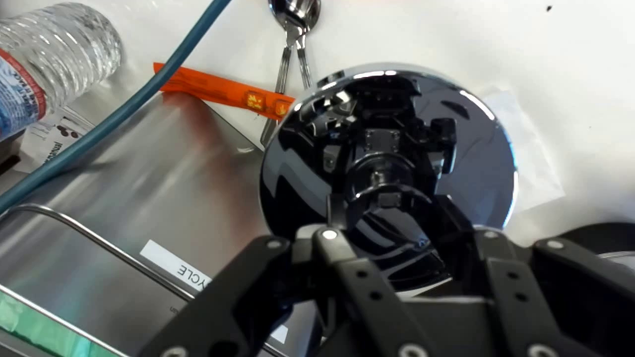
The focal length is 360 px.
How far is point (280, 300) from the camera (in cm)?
11.7
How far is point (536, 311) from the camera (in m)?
0.082
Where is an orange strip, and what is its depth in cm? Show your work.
Position in the image: (217, 89)
Endpoints: (225, 103), (231, 80)
Apparent size = √((231 - 225)² + (103 - 80)²) = 24 px
True size ≈ 2.2 cm
Depth = focal length · true size / apparent size = 360 · 2.2 / 24 = 33.0 cm
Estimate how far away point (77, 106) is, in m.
0.377
